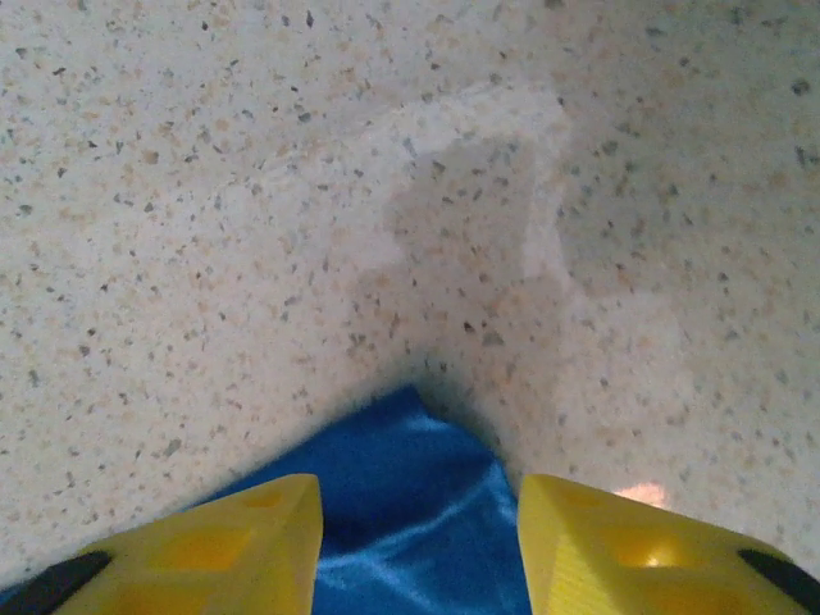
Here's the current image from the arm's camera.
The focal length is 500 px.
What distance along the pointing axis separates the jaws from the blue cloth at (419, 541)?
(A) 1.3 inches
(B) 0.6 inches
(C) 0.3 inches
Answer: A
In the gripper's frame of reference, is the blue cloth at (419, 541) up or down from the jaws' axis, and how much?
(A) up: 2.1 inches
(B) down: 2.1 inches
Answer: B
